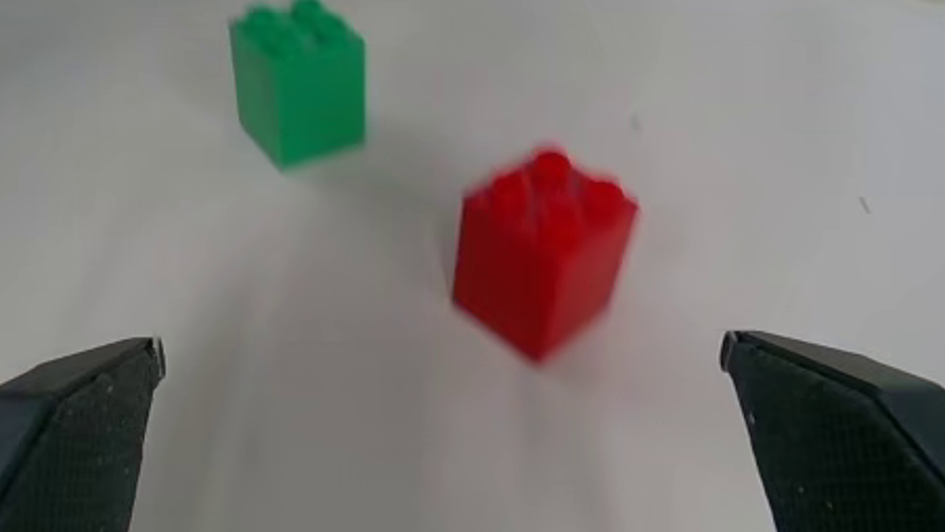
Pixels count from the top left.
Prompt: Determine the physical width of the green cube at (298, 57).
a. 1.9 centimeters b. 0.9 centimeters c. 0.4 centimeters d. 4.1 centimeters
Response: d. 4.1 centimeters

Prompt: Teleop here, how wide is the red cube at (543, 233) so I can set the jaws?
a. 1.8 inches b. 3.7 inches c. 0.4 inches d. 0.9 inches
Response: a. 1.8 inches

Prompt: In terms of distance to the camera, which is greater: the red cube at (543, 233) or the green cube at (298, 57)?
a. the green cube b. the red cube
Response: a. the green cube

